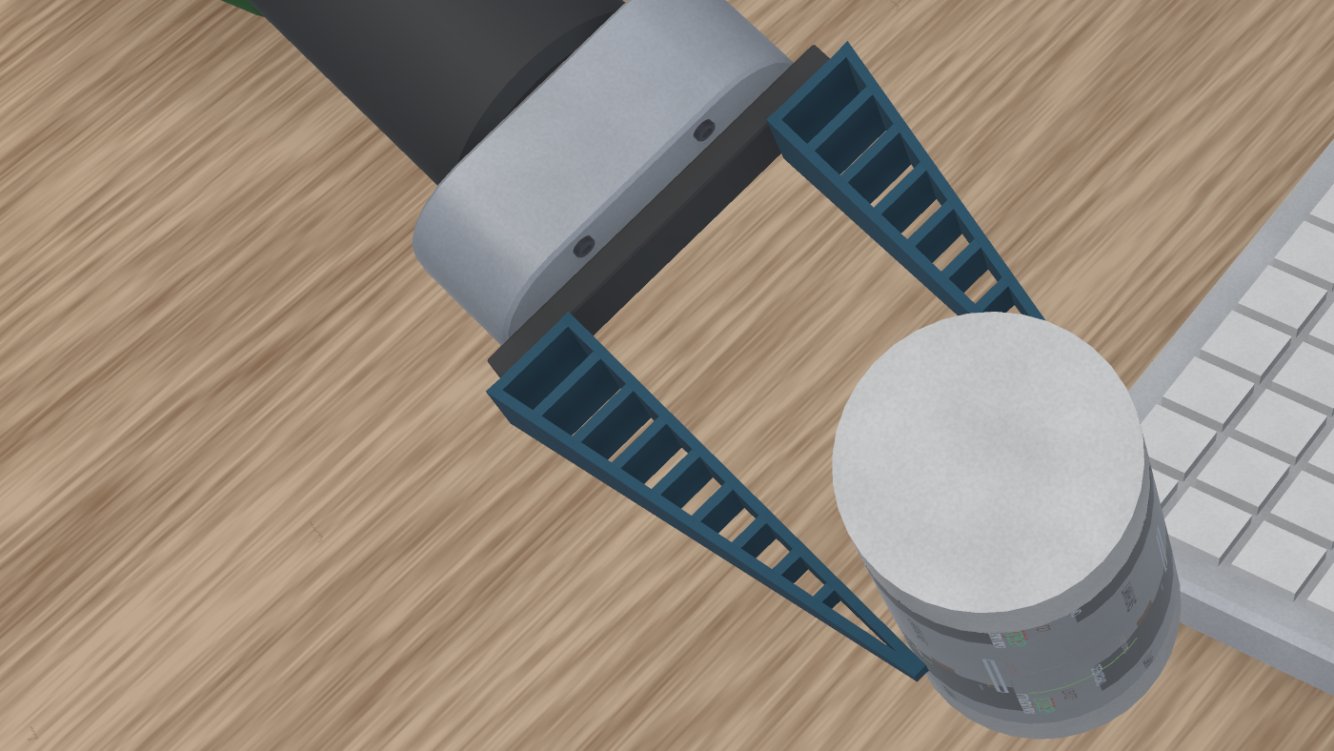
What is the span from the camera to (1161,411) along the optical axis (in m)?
0.925

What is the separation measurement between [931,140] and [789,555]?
254mm

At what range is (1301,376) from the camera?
3.063 feet

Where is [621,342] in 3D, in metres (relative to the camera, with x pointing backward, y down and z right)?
(-0.962, -0.008, -0.011)

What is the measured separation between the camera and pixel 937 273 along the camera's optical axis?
0.794 metres

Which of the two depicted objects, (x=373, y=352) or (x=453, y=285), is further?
(x=373, y=352)

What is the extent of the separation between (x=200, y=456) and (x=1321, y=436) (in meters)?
0.263

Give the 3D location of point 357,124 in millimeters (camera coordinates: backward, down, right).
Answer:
(-1017, -64, -79)

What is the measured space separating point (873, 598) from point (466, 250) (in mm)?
156

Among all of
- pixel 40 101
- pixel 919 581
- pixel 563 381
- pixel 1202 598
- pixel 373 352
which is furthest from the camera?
pixel 40 101

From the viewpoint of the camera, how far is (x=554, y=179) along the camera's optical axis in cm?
79.8

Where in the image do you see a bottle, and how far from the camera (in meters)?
(1011,521), 0.704 meters

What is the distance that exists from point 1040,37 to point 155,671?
308mm

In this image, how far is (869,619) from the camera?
0.779 meters

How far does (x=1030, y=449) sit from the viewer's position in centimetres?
70.7

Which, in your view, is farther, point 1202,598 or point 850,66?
point 1202,598

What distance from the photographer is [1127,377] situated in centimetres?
95.6

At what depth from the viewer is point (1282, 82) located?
1.034 meters
